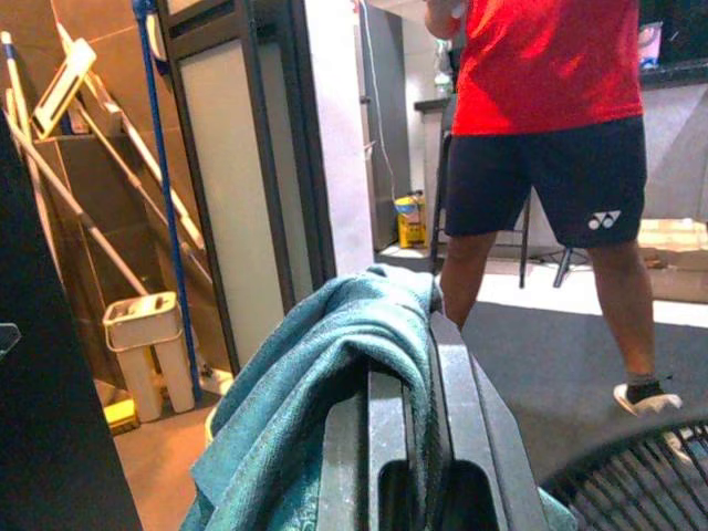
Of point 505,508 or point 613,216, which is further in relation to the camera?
point 613,216

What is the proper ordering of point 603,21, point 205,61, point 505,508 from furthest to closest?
point 205,61 → point 603,21 → point 505,508

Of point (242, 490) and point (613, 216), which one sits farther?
point (613, 216)

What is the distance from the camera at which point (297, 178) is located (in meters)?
1.04

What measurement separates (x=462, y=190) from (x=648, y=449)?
2.758 ft

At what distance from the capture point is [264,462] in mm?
73

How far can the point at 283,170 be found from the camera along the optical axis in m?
1.01

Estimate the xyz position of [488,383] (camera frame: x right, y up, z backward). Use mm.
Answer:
(24, -22, -79)

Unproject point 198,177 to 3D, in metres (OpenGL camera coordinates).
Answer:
(-0.394, 0.209, -1.114)

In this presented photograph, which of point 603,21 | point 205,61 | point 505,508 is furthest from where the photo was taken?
point 205,61

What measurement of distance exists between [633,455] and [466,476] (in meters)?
0.22

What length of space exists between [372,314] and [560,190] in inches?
37.32

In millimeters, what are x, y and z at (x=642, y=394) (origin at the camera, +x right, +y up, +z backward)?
(664, -310, -1029)

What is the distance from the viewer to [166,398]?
132.2 centimetres

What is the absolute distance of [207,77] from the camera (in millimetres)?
1002

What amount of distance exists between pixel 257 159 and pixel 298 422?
3.191 feet

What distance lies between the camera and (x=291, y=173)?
1.03 m

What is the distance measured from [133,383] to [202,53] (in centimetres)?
89.2

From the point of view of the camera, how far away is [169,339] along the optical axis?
1232mm

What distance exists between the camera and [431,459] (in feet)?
0.22

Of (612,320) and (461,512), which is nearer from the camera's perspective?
(461,512)

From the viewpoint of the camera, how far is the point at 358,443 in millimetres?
68

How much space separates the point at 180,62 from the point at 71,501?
3.089 feet
